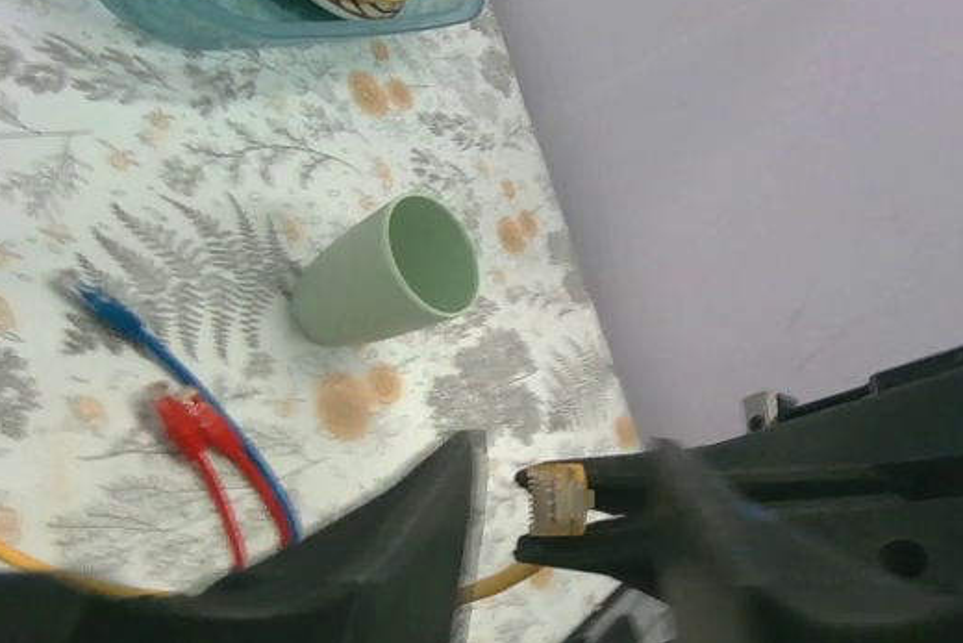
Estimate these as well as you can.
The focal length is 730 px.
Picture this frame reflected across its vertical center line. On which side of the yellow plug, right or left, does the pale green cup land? Right.
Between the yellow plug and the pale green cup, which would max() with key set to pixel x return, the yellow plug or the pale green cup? The yellow plug.
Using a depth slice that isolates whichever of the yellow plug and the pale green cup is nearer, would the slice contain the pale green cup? No.
